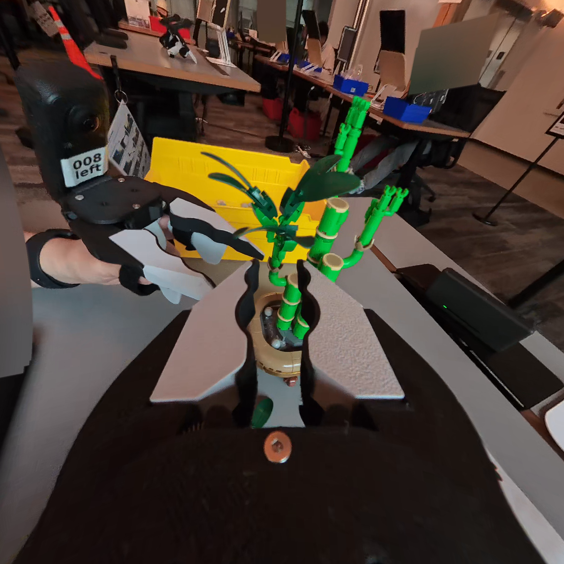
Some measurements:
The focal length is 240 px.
1. What's the depth of the surface at x=259, y=310 in this frame? Give it in cm. Format: JSON
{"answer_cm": 26}
2. From this vantage point, how far off is the surface at x=300, y=155? Give it in cm. Format: JSON
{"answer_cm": 295}
3. Checking: how far is the surface at x=277, y=98 from my camera right now? Give it in cm. Format: JSON
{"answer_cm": 377}
4. Judging from the image, how far is the surface at x=159, y=186 from the surface at x=277, y=98? Give it in cm. Format: JSON
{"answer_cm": 454}
5. Which one's further back, the surface at x=482, y=259 or the surface at x=313, y=347? Format: JSON
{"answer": "surface at x=482, y=259"}
6. If I'm looking through this camera, how far away is the surface at x=514, y=68? Give it in cm. Format: JSON
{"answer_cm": 497}
7. Does the surface at x=159, y=186 lie beyond 38 centimeters of the camera? Format: JSON
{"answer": false}
